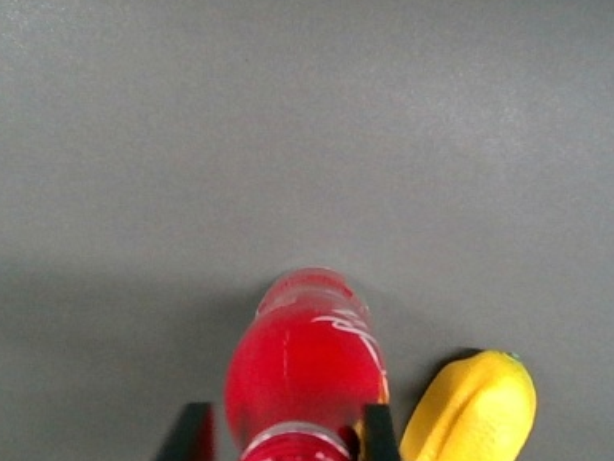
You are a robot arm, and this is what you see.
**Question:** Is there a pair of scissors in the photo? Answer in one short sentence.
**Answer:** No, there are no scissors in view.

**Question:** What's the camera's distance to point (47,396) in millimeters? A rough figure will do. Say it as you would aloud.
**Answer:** Three hundred eight millimetres

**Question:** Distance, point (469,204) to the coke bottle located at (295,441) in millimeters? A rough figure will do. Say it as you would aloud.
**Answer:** One hundred ninety-six millimetres

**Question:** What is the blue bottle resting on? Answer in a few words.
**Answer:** The bottle is red, on a grey surface.

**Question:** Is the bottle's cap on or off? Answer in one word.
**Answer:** On

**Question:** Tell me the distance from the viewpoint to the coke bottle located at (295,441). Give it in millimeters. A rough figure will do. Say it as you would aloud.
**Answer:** One hundred twenty-seven millimetres

